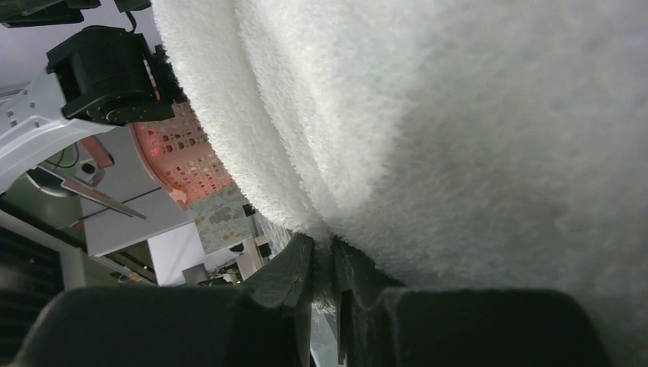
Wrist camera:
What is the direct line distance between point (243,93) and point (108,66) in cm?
25.5 cm

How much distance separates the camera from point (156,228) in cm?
233.1 cm

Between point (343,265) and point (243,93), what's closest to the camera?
point (343,265)

